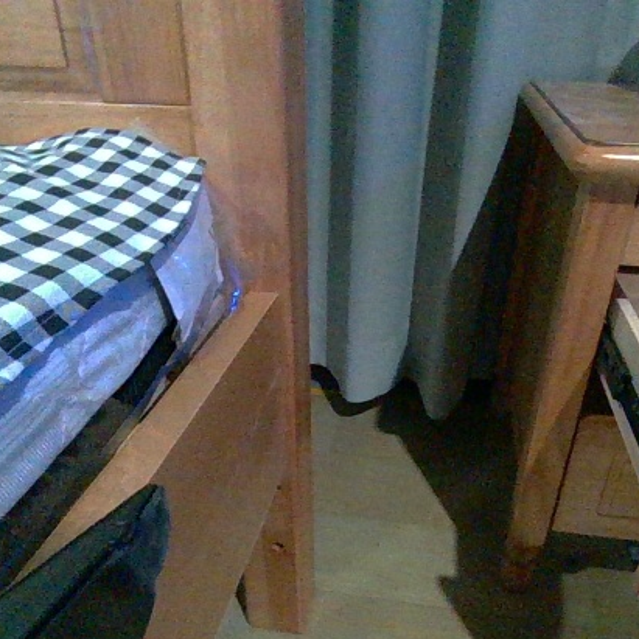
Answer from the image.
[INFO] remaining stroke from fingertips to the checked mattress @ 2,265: 15.4 centimetres.
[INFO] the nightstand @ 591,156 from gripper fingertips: 39.6 centimetres.
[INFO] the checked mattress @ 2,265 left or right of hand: Left.
